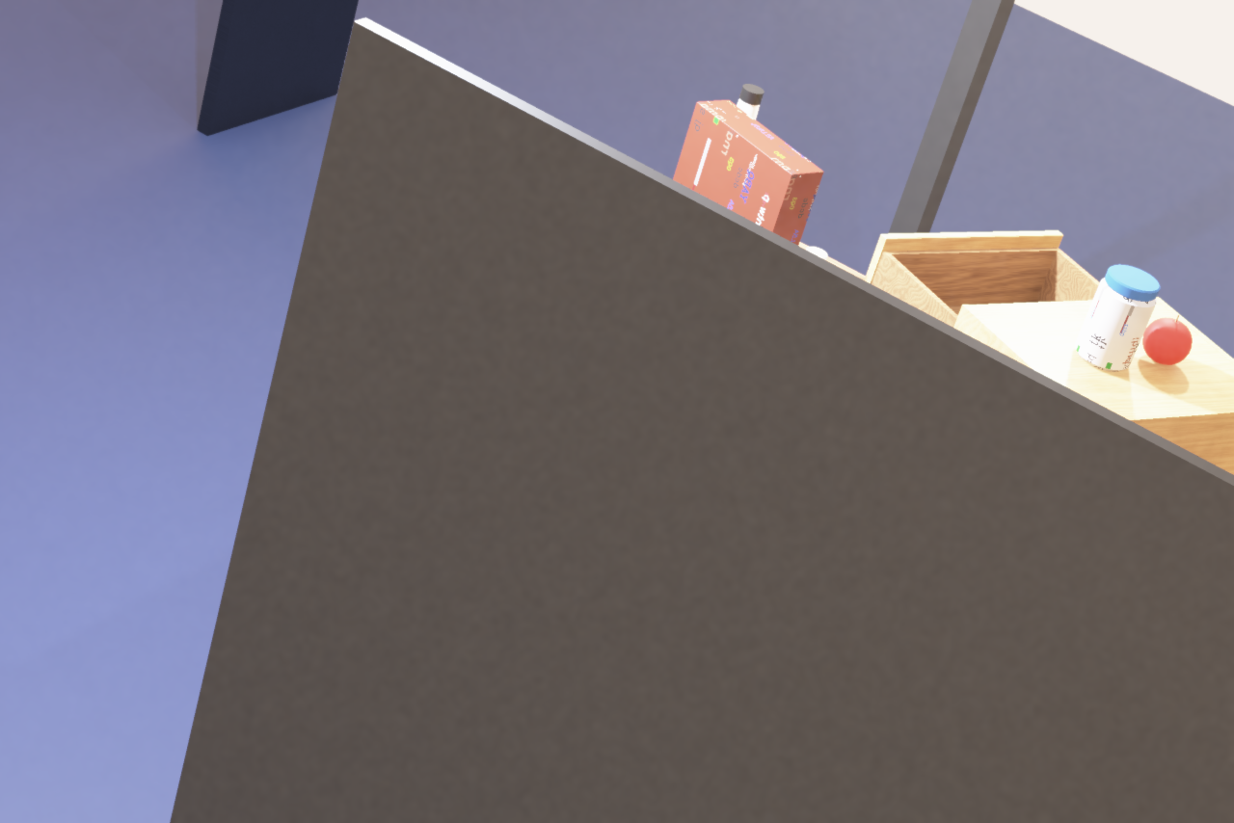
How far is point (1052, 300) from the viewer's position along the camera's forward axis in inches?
134.86

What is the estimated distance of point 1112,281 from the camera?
3013 mm

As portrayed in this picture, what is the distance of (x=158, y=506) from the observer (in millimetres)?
4191

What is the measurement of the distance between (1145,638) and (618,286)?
0.63 meters

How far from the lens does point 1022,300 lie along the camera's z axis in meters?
3.44

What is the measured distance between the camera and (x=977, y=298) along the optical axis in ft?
11.12

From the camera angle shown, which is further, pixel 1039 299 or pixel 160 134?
pixel 160 134

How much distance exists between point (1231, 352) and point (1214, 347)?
276.8 cm

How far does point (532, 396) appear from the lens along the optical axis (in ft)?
8.74

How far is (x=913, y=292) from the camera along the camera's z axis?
3211 millimetres

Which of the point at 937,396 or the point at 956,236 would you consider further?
the point at 956,236

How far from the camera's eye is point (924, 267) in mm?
3302

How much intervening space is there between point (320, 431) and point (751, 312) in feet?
1.97

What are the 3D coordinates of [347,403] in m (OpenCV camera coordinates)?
(-0.301, -0.009, 2.808)

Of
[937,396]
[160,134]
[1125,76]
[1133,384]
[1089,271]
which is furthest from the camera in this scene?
[1125,76]

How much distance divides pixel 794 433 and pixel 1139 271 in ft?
2.42

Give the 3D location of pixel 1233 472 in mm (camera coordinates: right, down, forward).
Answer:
(767, 76, 3125)
